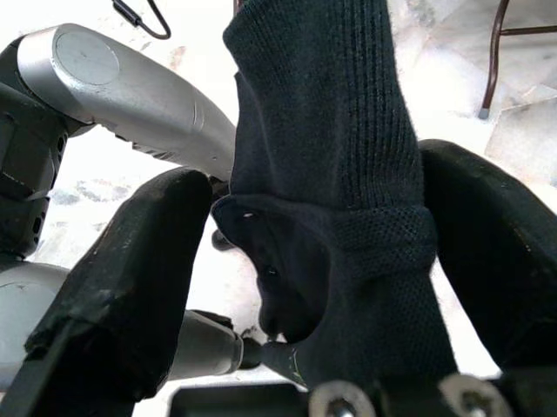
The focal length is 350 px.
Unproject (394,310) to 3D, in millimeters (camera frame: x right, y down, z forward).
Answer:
(21, 20, 64)

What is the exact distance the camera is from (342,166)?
6.8cm

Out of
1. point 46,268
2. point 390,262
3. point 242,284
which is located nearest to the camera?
point 390,262

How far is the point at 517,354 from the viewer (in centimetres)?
6.3

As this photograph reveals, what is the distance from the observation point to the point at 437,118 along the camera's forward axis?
36.55 inches

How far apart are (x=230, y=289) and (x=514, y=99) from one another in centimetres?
89.0

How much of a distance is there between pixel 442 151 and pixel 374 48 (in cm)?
3.3

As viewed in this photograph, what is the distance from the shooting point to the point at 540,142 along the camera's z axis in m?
0.87

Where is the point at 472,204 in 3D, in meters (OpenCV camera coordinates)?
(0.040, 0.000, 0.072)

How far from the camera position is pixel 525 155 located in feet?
2.84

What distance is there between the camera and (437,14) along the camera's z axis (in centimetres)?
105.6

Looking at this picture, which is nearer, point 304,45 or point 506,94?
point 304,45

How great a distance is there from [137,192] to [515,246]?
0.247 ft

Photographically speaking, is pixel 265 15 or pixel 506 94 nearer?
pixel 265 15

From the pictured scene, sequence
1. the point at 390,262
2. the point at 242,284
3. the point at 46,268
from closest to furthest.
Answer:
the point at 390,262, the point at 46,268, the point at 242,284

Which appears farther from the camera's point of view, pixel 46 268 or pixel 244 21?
pixel 46 268

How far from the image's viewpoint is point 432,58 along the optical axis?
3.275ft

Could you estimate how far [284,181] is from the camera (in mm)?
89

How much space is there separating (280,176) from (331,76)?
3.2 cm

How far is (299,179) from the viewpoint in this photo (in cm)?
8.2

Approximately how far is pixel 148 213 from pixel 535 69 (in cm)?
119.4

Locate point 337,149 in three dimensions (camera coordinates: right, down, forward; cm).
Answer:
(1.1, -1.0, 6.9)

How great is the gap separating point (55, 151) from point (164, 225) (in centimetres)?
27.9
